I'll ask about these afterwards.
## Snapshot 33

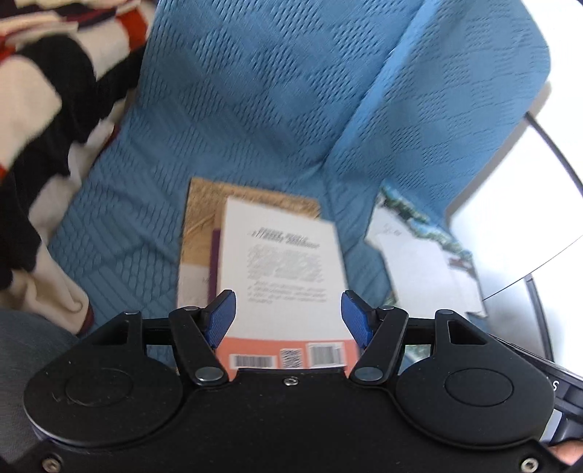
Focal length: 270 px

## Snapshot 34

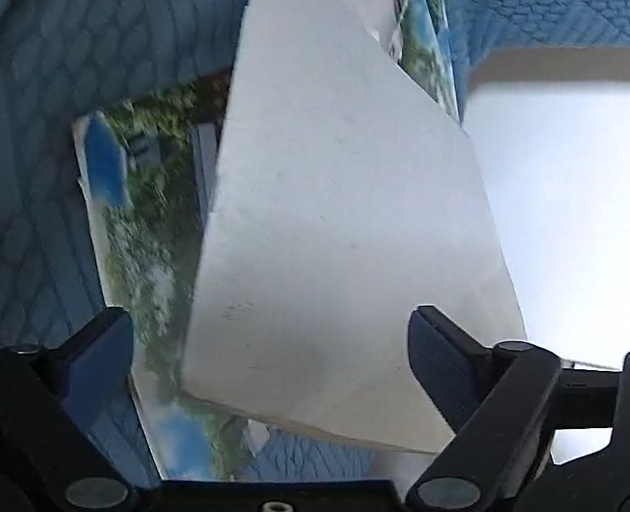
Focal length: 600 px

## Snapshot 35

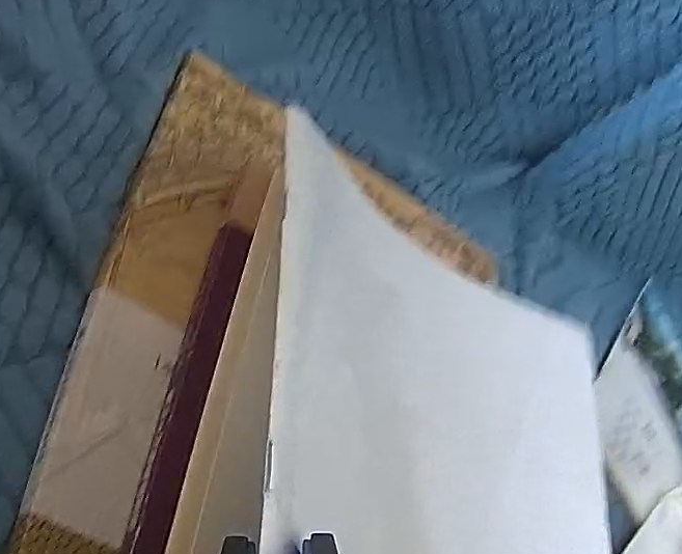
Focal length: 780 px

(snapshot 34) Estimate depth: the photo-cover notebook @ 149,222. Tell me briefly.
Approximately 19.8 cm.

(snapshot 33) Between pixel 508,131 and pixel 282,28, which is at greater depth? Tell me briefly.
Looks like pixel 508,131.

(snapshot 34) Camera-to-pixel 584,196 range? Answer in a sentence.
It's roughly 52.1 cm from the lens.

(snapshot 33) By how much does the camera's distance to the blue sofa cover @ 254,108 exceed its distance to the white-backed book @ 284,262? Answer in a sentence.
I'd say 11.2 cm.

